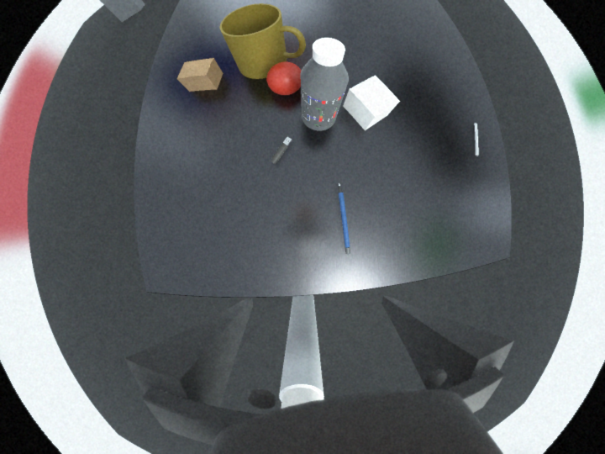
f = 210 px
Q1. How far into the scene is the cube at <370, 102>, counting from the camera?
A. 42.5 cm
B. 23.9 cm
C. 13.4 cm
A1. B

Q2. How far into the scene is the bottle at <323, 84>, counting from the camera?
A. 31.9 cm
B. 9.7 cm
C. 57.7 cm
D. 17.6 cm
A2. D

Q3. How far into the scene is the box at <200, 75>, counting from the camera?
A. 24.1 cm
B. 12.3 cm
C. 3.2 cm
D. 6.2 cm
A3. A

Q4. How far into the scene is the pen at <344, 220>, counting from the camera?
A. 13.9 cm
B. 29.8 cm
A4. B

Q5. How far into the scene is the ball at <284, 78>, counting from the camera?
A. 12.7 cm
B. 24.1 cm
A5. B

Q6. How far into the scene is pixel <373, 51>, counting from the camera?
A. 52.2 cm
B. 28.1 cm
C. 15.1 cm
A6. B

